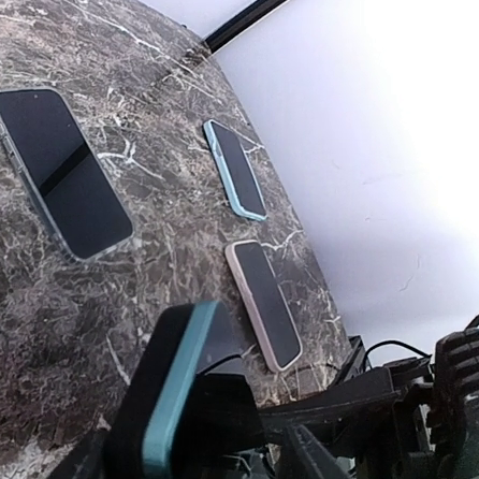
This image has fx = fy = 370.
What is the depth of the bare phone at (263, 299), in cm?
41.7
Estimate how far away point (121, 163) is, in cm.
33.1
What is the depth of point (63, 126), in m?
0.274
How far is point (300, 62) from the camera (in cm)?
68.5
